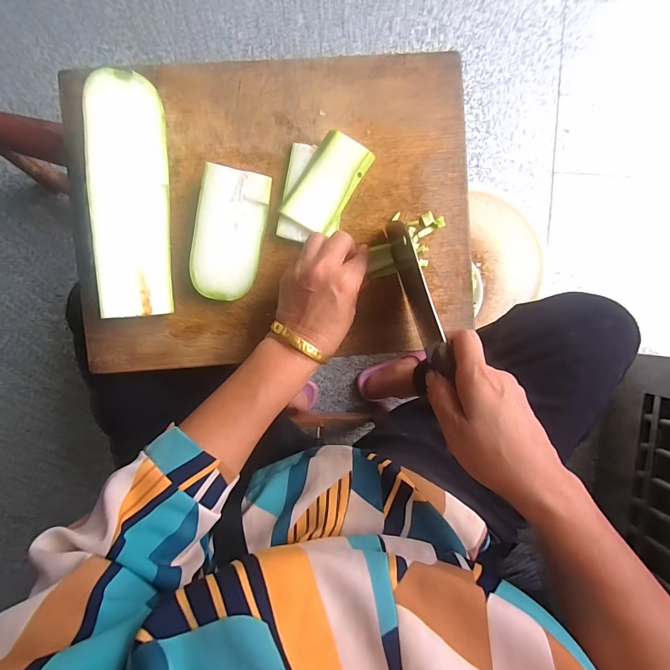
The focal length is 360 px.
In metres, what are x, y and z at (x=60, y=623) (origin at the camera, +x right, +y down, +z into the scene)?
(-0.141, 0.148, 0.185)

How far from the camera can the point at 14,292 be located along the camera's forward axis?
2.471 feet

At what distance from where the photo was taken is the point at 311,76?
35.7 centimetres

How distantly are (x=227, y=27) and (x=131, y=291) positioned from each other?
0.733 m

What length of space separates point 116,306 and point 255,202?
0.156 meters

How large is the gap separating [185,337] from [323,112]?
10.43 inches

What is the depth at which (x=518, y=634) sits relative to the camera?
0.175m

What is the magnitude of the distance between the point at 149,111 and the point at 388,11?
0.697 metres

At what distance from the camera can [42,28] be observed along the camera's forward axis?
74.8cm

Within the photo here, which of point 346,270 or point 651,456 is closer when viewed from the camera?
point 346,270

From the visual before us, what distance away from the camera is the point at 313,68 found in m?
0.358

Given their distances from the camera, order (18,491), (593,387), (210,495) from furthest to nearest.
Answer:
(18,491) → (593,387) → (210,495)

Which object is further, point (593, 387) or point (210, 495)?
point (593, 387)

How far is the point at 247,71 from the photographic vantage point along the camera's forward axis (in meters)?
0.356

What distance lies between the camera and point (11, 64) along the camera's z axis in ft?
2.483

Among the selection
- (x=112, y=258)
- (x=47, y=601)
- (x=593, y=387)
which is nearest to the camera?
(x=47, y=601)

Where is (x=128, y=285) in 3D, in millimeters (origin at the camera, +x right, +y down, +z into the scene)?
(-183, -44, 319)

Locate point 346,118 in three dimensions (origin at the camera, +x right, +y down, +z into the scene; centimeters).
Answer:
(1.1, -21.8, 36.1)

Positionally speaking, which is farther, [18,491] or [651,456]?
[18,491]

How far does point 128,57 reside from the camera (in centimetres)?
75.1

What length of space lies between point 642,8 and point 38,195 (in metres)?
1.321

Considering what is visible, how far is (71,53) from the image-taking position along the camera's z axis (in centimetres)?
74.3

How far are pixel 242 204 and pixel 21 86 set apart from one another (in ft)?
2.668
